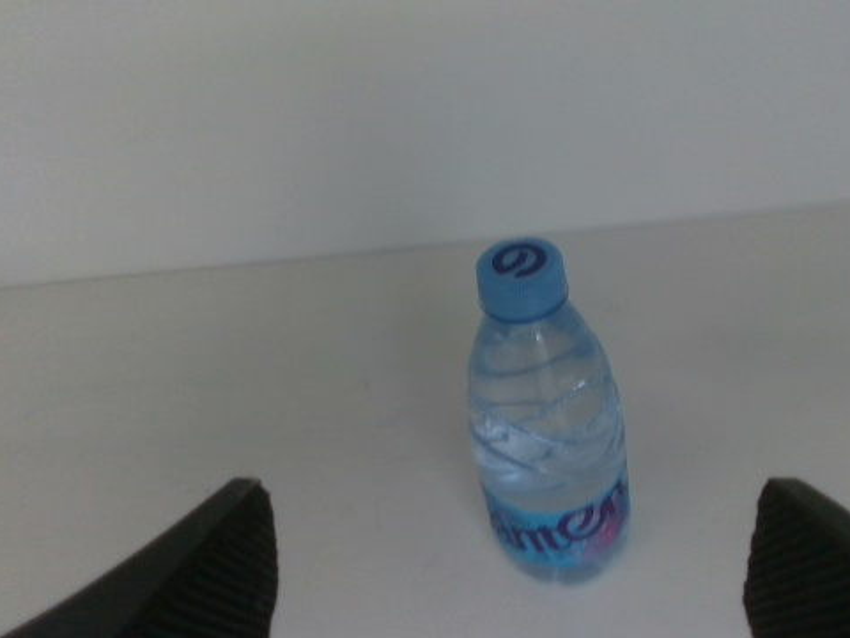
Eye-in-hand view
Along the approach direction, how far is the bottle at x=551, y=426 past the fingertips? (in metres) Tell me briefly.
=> The axial distance from the jaws to the bottle at x=551, y=426 is 0.160 metres.
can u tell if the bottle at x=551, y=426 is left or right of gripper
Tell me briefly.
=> Measured against the claw, the bottle at x=551, y=426 lies right.
